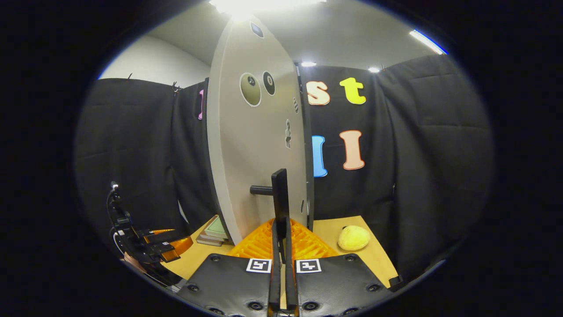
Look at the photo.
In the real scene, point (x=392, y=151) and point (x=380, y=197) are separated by 39.5cm, point to point.
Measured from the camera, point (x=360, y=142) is 89.7cm away.
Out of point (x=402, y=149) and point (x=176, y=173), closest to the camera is point (x=402, y=149).
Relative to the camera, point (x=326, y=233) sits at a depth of 72.7cm.
